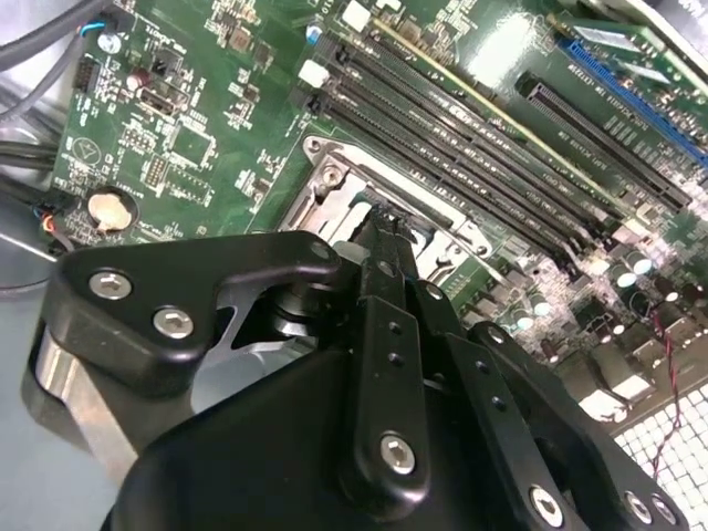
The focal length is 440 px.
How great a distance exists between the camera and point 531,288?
22.5cm

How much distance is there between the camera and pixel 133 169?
198 millimetres

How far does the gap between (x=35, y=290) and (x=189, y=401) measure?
0.179 metres

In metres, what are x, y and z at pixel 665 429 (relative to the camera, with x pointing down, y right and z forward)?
(0.081, 0.153, 0.212)

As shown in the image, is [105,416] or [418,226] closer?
[105,416]

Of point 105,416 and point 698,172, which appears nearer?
point 105,416

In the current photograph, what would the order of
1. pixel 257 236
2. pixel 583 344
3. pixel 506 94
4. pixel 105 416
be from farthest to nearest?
pixel 583 344
pixel 506 94
pixel 257 236
pixel 105 416

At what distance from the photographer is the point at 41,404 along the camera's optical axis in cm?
7.6

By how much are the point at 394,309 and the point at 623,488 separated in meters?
0.054

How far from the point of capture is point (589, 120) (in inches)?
6.62

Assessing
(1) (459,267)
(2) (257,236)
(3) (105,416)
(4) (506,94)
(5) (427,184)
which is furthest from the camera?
(1) (459,267)

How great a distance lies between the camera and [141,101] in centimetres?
16.8

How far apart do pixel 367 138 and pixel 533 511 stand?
0.150 meters

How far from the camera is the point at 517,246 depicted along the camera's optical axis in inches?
8.34

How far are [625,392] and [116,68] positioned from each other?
28.1cm

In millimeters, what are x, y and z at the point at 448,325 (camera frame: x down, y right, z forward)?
(16, 24, 111)

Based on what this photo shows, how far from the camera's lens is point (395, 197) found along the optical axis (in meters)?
0.197

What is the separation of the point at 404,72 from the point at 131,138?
12.0 centimetres

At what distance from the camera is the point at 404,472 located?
61mm

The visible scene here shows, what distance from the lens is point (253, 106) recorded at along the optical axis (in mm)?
180

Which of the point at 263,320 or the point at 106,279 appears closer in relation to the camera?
the point at 106,279

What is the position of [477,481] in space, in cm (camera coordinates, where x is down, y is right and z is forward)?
(3.6, 2.0, 7.1)
